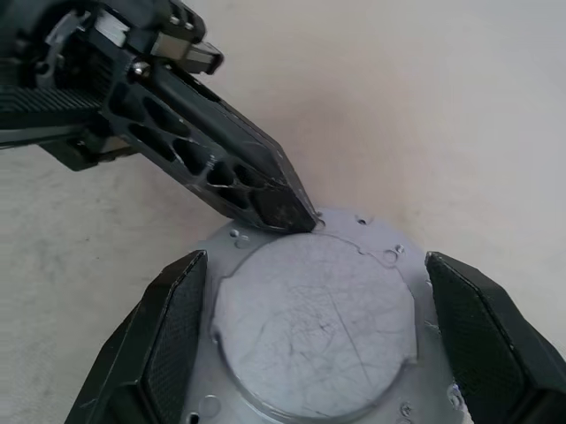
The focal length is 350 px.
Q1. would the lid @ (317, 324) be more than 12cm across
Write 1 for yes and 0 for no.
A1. 0

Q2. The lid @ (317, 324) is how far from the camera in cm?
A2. 8.8cm

